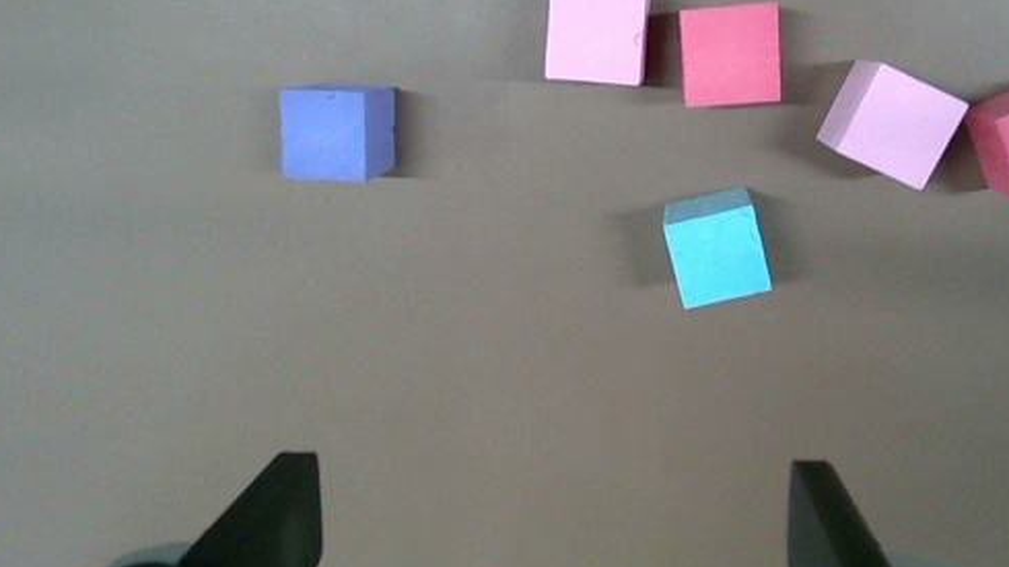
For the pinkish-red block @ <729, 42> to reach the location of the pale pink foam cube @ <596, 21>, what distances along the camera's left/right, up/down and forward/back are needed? 0.083m left / 0.013m up / 0.000m forward
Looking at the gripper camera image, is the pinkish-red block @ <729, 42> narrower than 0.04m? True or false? False
